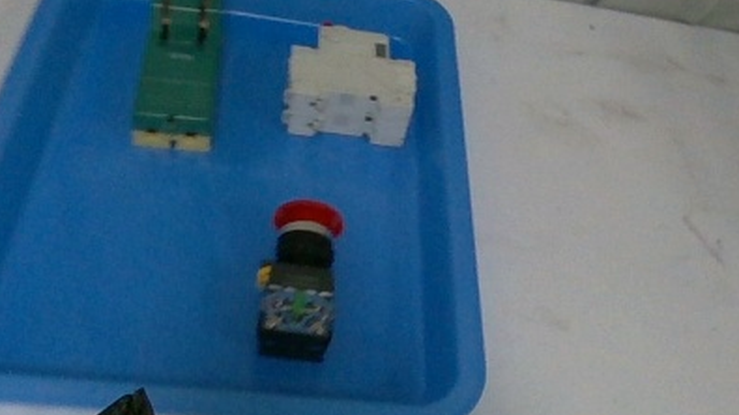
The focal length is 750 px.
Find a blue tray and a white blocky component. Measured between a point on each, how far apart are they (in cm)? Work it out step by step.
Blue tray: at (90, 266), depth ≈ 38.0 cm
White blocky component: at (348, 88), depth ≈ 43.5 cm
Offset in the image plane ≈ 16.5 cm
Depth offset = 43.5 - 38.0 = 5.5 cm
Straight-line distance = √(offset in the image plane² + depth offset²) = √(16.5² + 5.5²) = 17.4 cm
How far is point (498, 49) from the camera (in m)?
0.544
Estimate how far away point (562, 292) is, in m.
0.428
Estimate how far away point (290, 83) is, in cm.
43.1
